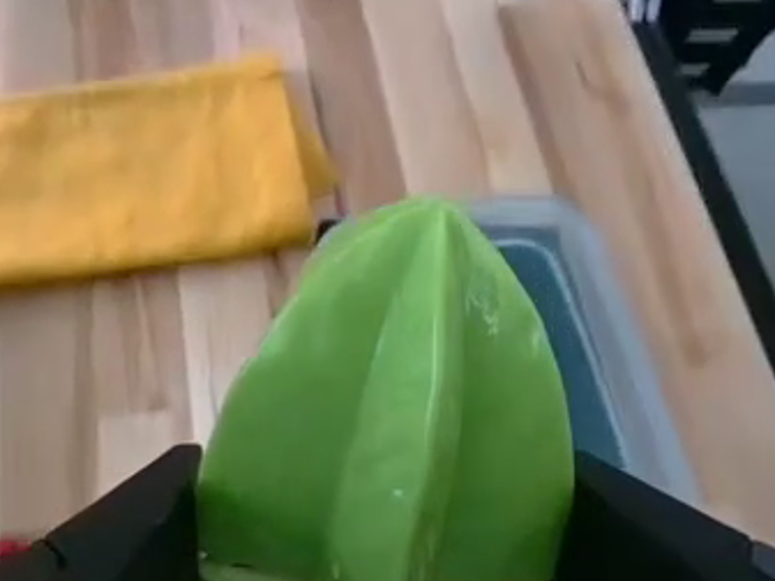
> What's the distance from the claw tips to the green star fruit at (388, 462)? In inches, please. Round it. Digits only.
1
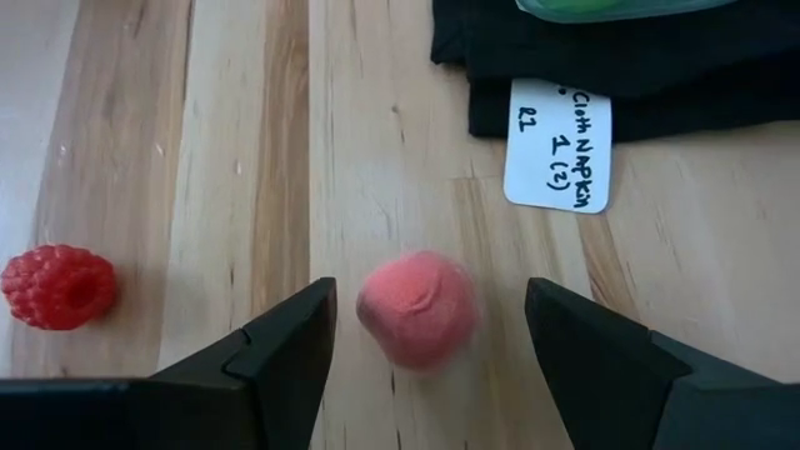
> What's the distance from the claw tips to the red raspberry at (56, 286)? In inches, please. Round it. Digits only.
4
